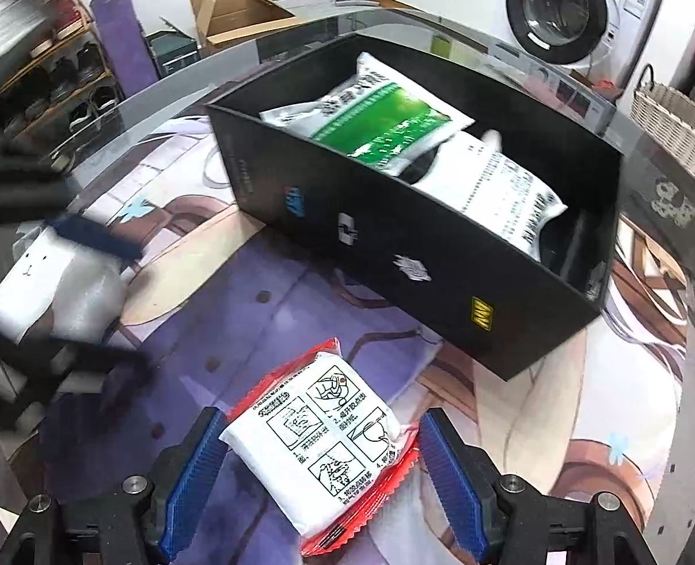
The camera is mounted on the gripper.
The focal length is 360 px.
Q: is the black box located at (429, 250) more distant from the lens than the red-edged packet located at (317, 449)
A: yes
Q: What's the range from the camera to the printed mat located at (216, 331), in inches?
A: 6.3 inches
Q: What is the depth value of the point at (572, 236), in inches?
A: 6.4 inches
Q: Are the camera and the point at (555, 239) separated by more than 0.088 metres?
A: yes
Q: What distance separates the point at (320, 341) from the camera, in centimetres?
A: 16.0 centimetres
